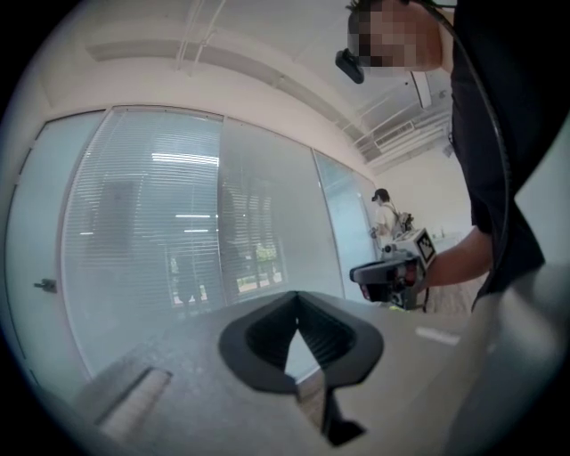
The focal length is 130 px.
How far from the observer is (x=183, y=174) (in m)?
0.66

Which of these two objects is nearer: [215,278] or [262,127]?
[215,278]

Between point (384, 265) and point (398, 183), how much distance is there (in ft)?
10.18

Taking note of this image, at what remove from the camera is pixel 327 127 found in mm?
1918

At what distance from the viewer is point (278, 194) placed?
100.9 centimetres

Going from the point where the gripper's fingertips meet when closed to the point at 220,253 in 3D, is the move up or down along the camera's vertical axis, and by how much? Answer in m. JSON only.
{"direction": "down", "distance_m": 0.100}

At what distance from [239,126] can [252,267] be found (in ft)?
3.67

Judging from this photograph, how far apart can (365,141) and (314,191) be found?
7.529ft

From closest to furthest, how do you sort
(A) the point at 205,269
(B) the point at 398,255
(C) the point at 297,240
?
(B) the point at 398,255, (A) the point at 205,269, (C) the point at 297,240

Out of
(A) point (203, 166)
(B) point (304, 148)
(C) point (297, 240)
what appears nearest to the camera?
(A) point (203, 166)

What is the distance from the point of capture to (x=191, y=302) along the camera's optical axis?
0.54m

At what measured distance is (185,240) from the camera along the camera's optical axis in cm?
60.4

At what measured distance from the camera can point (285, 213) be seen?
1.00 m

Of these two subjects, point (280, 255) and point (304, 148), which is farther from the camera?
point (304, 148)

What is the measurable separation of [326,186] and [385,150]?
1.92m

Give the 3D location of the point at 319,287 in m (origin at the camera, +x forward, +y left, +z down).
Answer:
(1.007, -0.243, 0.496)

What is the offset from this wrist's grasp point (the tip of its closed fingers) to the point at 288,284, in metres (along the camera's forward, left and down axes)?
(0.757, 0.013, 0.348)

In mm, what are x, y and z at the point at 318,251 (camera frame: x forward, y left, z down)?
(1091, -245, 218)

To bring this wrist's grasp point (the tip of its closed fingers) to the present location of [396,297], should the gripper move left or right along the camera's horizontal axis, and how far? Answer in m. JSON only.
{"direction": "right", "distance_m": 0.206}

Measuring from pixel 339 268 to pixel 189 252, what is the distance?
1189 mm

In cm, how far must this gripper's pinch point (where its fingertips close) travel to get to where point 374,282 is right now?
17.0

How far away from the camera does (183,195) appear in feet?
2.09

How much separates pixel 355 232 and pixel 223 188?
1435 mm

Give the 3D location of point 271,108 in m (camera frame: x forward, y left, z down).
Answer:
(1.233, 0.200, -1.329)

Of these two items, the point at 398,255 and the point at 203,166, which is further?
the point at 203,166

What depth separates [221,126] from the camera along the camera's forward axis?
86.0 centimetres

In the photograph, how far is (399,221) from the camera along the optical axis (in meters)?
1.20
